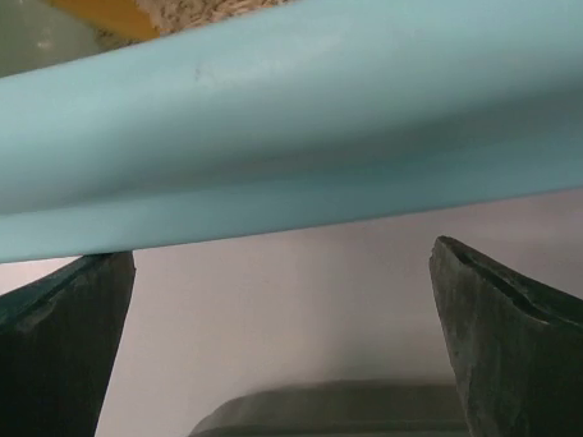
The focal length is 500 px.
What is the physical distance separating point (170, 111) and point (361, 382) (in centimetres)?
18.4

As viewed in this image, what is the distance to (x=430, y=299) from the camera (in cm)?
21.4

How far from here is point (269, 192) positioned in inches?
3.46

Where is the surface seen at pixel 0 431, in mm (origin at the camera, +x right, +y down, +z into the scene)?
(-47, 34, 81)

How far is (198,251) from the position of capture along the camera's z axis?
218 millimetres

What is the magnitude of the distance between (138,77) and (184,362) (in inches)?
7.22

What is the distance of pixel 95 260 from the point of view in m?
0.122

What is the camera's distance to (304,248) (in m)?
0.214

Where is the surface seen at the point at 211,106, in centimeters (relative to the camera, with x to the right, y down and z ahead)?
(-1.1, -1.6, 6.8)

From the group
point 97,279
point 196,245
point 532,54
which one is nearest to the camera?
point 532,54

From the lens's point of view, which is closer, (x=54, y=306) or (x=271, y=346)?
(x=54, y=306)

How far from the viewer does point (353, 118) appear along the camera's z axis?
0.068m

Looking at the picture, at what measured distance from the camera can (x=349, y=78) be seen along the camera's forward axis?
0.213 ft

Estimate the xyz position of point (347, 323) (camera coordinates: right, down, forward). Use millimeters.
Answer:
(24, 45, 219)

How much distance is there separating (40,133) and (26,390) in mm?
46

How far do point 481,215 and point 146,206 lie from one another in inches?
6.07

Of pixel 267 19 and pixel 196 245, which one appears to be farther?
pixel 196 245

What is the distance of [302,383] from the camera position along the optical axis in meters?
0.226

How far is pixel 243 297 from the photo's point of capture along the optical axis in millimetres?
220

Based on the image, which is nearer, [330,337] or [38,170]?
[38,170]

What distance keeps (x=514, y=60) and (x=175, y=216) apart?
0.200ft

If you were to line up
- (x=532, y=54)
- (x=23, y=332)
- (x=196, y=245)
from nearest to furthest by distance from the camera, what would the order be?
(x=532, y=54)
(x=23, y=332)
(x=196, y=245)

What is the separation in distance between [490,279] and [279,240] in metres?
0.115
